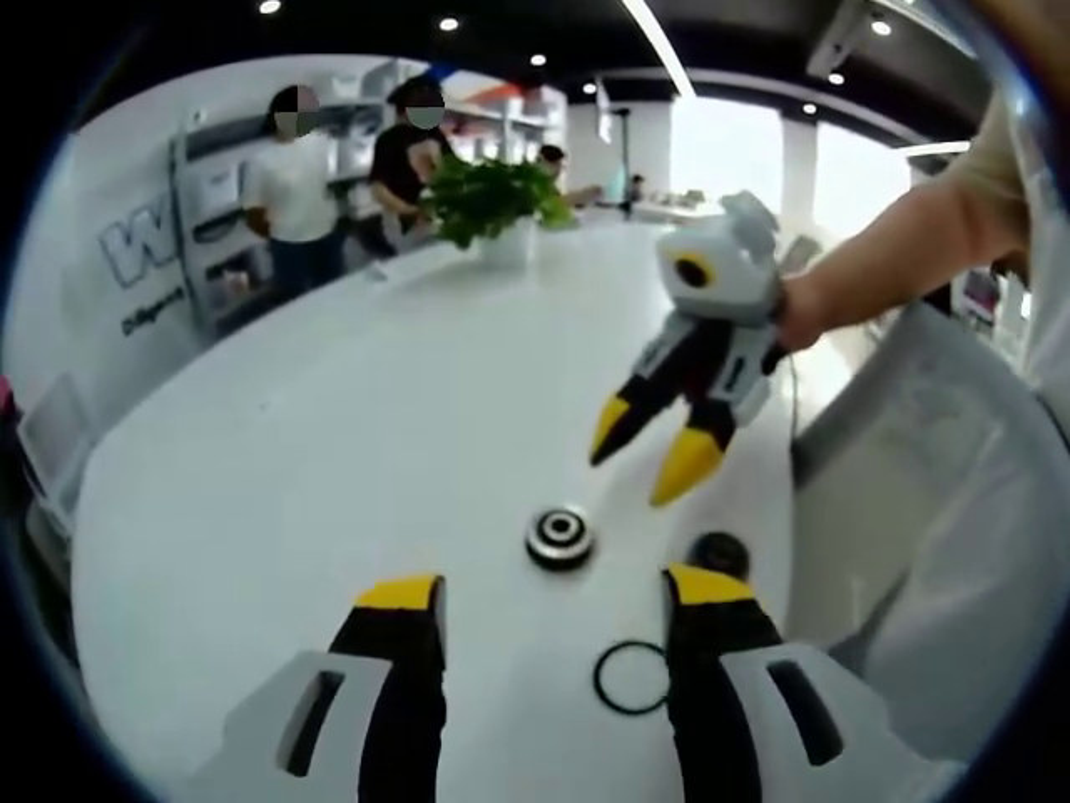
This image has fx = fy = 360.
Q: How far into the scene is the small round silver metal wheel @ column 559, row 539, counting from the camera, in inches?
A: 7.9 in
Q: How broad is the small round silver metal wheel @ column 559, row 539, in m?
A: 0.040 m
